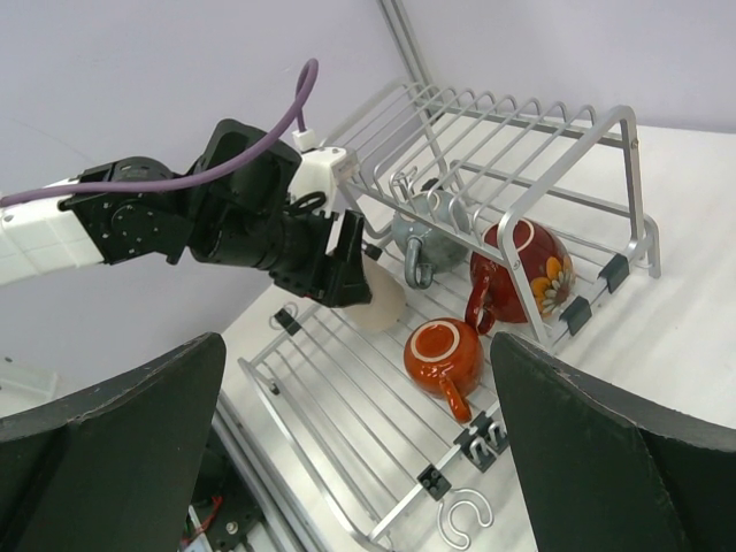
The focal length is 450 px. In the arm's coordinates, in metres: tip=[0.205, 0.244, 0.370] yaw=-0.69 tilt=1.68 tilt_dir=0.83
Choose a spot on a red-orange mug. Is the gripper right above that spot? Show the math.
Red-orange mug: at (443, 351)
Where the gripper would land: below the image
Gap right in the image: about -0.029 m
Gap up in the image: about 0.178 m
Image right, in the arm's axes = (cos(yaw), sin(yaw)) = (cos(-0.69), sin(-0.69)) = (0.771, -0.637)
Image up, in the arm's axes = (-sin(yaw), cos(yaw)) = (0.637, 0.771)
Move = gap right * image right + gap up * image up = -0.029 * (0.771, -0.637) + 0.178 * (0.637, 0.771) = (0.091, 0.156) m
New position = tip + move = (0.205, 0.244) + (0.091, 0.156) = (0.296, 0.400) m
Length of the move = sqrt(0.091^2 + 0.156^2) = 0.181 m
Lined up (within 0.02 m)? 0.181 >= 0.02, so no
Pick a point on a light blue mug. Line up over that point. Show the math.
Light blue mug: at (430, 252)
Where the gripper would land: below the image
Gap right in the image: about -0.025 m
Gap up in the image: about 0.326 m
Image right, in the arm's axes = (cos(yaw), sin(yaw)) = (cos(-0.69), sin(-0.69)) = (0.771, -0.637)
Image up, in the arm's axes = (-sin(yaw), cos(yaw)) = (0.637, 0.771)
Move = gap right * image right + gap up * image up = -0.025 * (0.771, -0.637) + 0.326 * (0.637, 0.771) = (0.188, 0.267) m
New position = tip + move = (0.205, 0.244) + (0.188, 0.267) = (0.393, 0.511) m
Length of the move = sqrt(0.188^2 + 0.267^2) = 0.327 m
Lined up already (within 0.02 m)? 0.327 >= 0.02, so no
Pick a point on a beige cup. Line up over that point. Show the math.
Beige cup: at (382, 313)
Where the gripper would land: below the image
Gap right in the image: about -0.104 m
Gap up in the image: about 0.281 m
Image right, in the arm's axes = (cos(yaw), sin(yaw)) = (cos(-0.69), sin(-0.69)) = (0.771, -0.637)
Image up, in the arm's axes = (-sin(yaw), cos(yaw)) = (0.637, 0.771)
Move = gap right * image right + gap up * image up = -0.104 * (0.771, -0.637) + 0.281 * (0.637, 0.771) = (0.099, 0.283) m
New position = tip + move = (0.205, 0.244) + (0.099, 0.283) = (0.304, 0.527) m
Length of the move = sqrt(0.099^2 + 0.283^2) = 0.300 m
Lined up already (within 0.02 m)? 0.300 >= 0.02, so no
